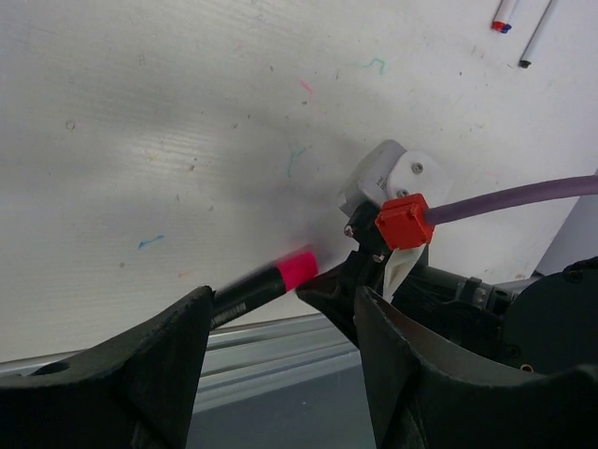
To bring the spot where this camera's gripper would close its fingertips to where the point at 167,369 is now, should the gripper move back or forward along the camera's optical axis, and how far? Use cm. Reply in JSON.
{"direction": "back", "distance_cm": 5.4}

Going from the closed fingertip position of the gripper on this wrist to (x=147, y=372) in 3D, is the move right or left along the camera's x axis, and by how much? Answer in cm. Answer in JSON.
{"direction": "left", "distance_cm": 2.8}

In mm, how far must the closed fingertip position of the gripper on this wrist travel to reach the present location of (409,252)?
73

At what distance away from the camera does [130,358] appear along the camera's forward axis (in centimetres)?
7.6

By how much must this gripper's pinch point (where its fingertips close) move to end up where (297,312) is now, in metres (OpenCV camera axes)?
(0.001, 0.057, 0.198)

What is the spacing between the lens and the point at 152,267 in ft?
0.785

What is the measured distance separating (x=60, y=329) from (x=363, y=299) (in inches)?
7.91

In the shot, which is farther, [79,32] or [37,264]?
[37,264]

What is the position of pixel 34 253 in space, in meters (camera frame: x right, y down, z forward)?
(-0.147, 0.014, 0.196)

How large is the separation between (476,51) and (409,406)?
0.322 m

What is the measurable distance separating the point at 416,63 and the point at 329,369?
1.081ft

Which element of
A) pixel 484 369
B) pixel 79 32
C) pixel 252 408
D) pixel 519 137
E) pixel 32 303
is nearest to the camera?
pixel 484 369

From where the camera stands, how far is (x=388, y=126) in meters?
0.295

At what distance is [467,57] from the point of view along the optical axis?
1.006ft

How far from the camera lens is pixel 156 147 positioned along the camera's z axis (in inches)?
8.05

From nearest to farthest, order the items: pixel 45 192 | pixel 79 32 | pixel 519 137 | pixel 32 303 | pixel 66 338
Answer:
pixel 79 32, pixel 45 192, pixel 32 303, pixel 66 338, pixel 519 137

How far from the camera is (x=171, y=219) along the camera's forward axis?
0.230 meters

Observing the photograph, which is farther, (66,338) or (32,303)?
(66,338)

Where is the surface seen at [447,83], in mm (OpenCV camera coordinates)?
(121, -122, 308)

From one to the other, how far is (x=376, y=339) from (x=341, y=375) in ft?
1.213

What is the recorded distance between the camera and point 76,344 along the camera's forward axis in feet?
0.770

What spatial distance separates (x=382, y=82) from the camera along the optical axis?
270 mm

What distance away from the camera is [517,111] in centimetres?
38.8

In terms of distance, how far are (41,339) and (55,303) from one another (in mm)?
27

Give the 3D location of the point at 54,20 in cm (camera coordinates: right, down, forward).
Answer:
(-10.9, -9.0, 15.6)

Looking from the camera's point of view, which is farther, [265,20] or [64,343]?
[64,343]

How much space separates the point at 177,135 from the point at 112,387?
6.59 inches
